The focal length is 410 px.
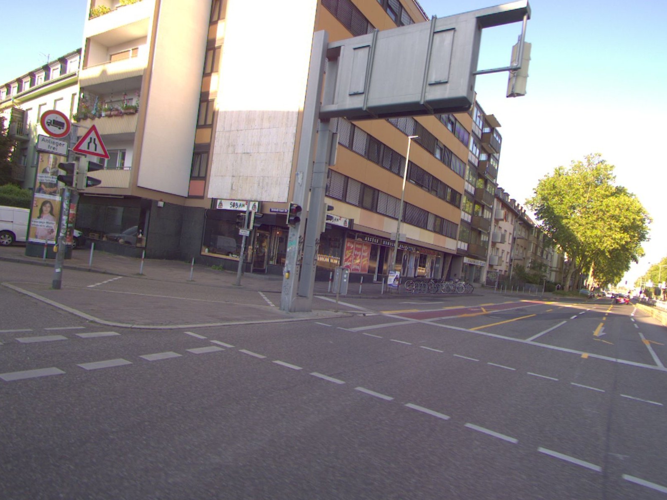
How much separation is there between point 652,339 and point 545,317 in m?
5.59

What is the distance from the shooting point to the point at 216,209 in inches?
862

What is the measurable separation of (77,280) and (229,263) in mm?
8492

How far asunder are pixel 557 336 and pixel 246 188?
15.2 m

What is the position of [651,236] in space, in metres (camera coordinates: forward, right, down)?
(65.19, 52.90, -2.23)

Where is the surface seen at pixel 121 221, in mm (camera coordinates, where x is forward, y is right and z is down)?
(27786, -13711, -1747)

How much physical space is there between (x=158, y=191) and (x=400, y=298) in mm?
13947

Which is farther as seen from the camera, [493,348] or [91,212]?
[91,212]

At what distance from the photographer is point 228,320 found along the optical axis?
28.8 ft

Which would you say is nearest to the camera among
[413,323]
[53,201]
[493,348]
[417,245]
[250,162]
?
[493,348]

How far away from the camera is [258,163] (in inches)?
814

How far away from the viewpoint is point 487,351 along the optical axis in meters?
8.62

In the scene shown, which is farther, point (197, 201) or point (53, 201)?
point (197, 201)

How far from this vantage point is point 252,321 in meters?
9.04

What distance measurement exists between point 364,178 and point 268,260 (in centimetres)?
730

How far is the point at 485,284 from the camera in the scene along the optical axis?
1903 inches

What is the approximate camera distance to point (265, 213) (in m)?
20.2

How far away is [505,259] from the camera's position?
57378mm

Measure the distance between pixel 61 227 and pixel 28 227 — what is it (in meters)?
4.60

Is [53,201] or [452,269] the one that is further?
[452,269]

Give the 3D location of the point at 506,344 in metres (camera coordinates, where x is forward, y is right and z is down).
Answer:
(9.86, 4.28, 2.25)

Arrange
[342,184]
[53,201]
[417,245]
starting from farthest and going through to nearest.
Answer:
[417,245]
[342,184]
[53,201]

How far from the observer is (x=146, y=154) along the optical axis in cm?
2158
